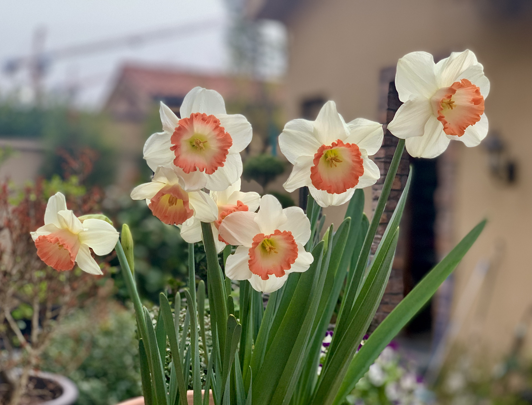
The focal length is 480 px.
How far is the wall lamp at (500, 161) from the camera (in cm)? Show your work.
Edges: (487, 136), (514, 183)
Real size ≈ 30.6 cm
Size in the image = √((514 − 487)² + (183 − 136)²) = 54 px
Distance = focal length × real size / size in the image = 480 × 30.6 / 54 = 272.0 cm
